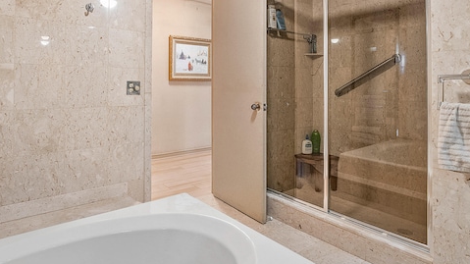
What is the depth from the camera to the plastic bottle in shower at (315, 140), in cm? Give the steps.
Edges: (315, 129), (315, 154)
True size across the line of sight: about 22.4 cm
Size in the image = 154 - 129 = 25 px
Focal length: about 290 px
Depth = focal length * true size / size in the image = 290 * 22.4 / 25 = 259.8 cm
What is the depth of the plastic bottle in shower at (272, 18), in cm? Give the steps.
Edges: (271, 4), (272, 28)
True size across the line of sight: about 22.1 cm
Size in the image = sqrt((272 - 271)^2 + (28 - 4)^2) = 24 px
Depth = focal length * true size / size in the image = 290 * 22.1 / 24 = 267.0 cm
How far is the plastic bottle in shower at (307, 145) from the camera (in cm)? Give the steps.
Edges: (307, 134), (307, 154)
True size across the line of sight: about 19.2 cm
Size in the image = 154 - 134 = 20 px
Depth = focal length * true size / size in the image = 290 * 19.2 / 20 = 278.4 cm
